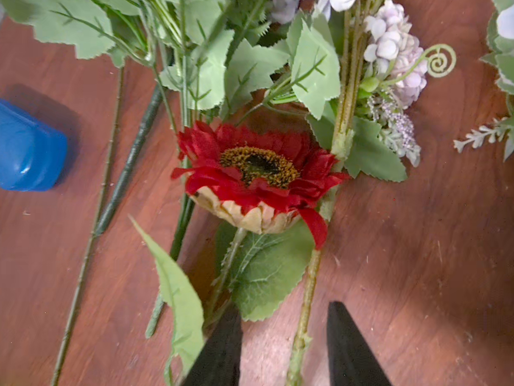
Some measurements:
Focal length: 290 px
To slide the green stem at pixel [120, 81] horizontally in the image until it touches the red daisy at pixel [259, 178], which way does the green stem at pixel [120, 81] move, right or left? -> right
Which word wrongly describes where the green stem at pixel [120, 81] is relative to the red daisy at pixel [259, 178], left or right? -> right
